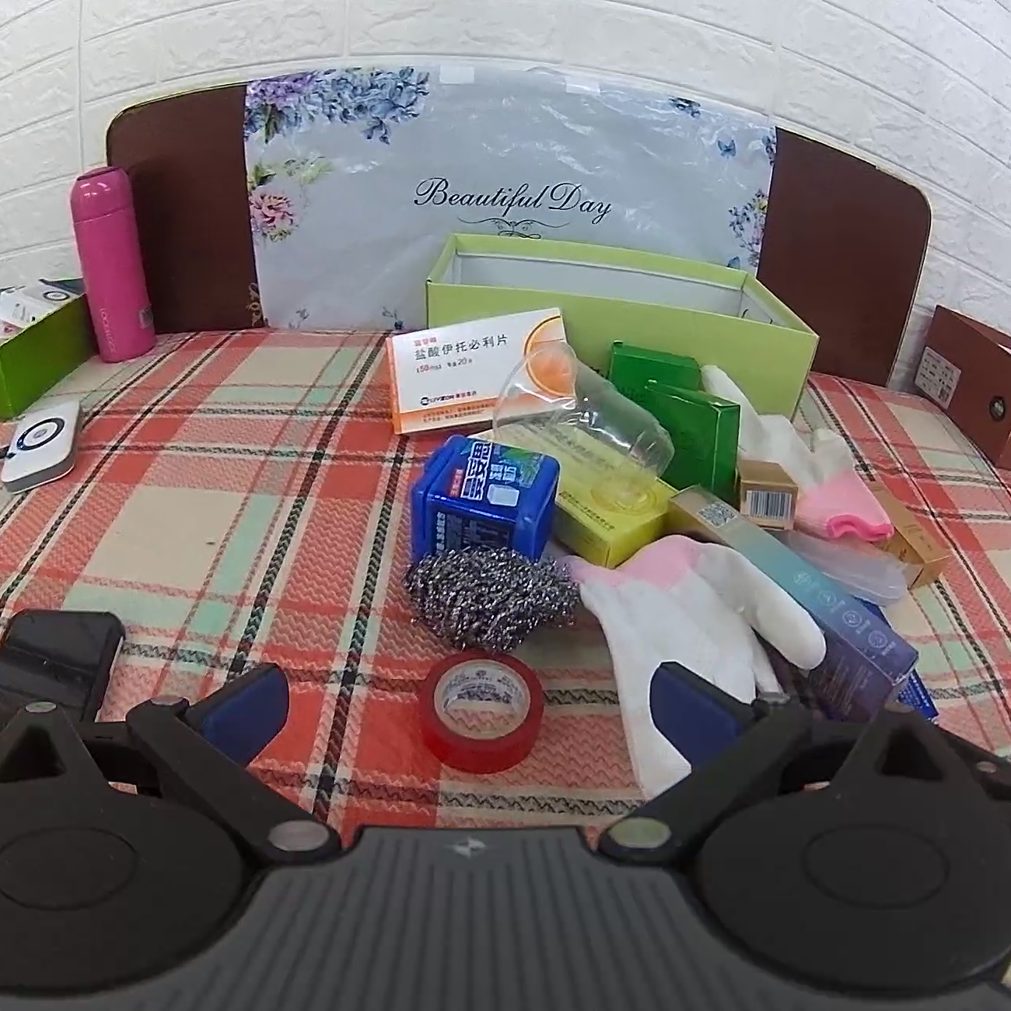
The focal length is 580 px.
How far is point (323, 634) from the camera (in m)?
0.25
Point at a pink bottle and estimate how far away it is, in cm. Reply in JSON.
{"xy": [102, 208], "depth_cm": 38.6}
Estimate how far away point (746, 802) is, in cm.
6.6
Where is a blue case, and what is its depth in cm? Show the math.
Position in the image: (477, 493)
Edge pixels: (411, 498), (554, 498)
Apparent span = 554 − 411 = 143 px
Real span ≈ 6.2 cm
Depth = focal length × real span / apparent span = 580 × 6.2 / 143 = 25.1 cm
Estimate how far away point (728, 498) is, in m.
0.30
